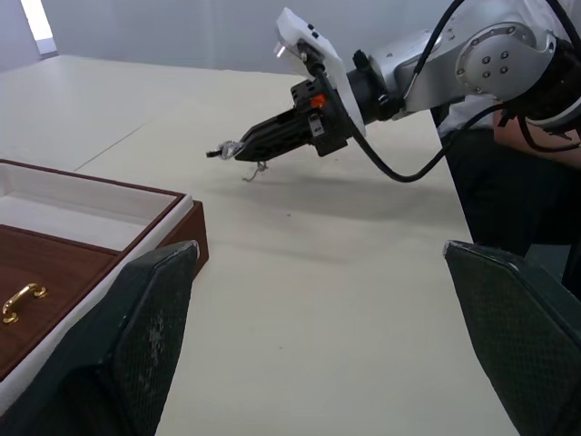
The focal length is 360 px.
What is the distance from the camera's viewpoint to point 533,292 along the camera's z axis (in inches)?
2.63

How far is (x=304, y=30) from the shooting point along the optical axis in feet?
0.809

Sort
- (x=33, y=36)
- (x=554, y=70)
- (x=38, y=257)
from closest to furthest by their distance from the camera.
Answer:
(x=38, y=257), (x=554, y=70), (x=33, y=36)

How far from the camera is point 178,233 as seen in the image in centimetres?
22.0

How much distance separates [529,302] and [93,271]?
179 mm

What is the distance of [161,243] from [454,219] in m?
0.242

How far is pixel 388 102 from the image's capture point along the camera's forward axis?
28.1 centimetres

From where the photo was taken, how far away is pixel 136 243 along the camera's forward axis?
19.5cm

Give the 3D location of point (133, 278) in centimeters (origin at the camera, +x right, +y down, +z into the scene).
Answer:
(-3.1, 1.2, 7.1)

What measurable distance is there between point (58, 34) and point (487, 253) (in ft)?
3.702

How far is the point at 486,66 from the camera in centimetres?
25.3

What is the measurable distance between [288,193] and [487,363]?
0.269m

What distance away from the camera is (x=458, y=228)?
0.300 metres

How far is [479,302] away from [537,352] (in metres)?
0.019

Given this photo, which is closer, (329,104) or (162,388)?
(162,388)

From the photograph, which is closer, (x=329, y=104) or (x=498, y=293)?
(x=498, y=293)

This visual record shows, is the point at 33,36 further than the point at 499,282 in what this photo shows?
Yes

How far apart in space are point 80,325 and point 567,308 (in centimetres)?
8.5

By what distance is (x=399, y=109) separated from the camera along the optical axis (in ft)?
0.953

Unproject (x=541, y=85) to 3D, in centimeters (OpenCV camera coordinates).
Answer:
(18.5, -9.6, 26.0)

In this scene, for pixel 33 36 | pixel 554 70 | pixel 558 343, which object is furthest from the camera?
pixel 33 36

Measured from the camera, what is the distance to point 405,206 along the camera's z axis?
0.326 metres

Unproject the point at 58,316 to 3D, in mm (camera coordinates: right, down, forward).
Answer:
(-97, 42, 148)
